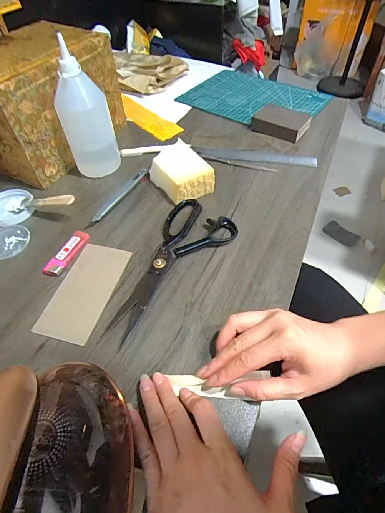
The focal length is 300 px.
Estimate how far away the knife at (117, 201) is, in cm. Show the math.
Edges: (86, 228), (148, 168)
Physical size across the view ≈ 13.9 cm
Size in the image = sqrt((148 - 86)^2 + (228 - 168)^2) = 86 px
Depth = focal length * physical size / size in the image = 300 * 13.9 / 86 = 48.5 cm
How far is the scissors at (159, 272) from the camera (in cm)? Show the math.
Edges: (103, 335), (227, 217)
Physical size across the view ≈ 22.8 cm
Size in the image = sqrt((227 - 103)^2 + (335 - 217)^2) = 171 px
Depth = focal length * physical size / size in the image = 300 * 22.8 / 171 = 40.0 cm
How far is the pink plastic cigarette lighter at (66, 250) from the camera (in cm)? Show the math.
Edges: (86, 233), (47, 275)
Physical size across the view ≈ 7.9 cm
Size in the image = sqrt((86 - 47)^2 + (275 - 233)^2) = 57 px
Depth = focal length * physical size / size in the image = 300 * 7.9 / 57 = 41.6 cm
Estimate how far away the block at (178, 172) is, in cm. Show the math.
Edges: (161, 150), (207, 194)
Physical size across the view ≈ 10.6 cm
Size in the image = sqrt((207 - 161)^2 + (194 - 150)^2) = 64 px
Depth = focal length * physical size / size in the image = 300 * 10.6 / 64 = 49.7 cm
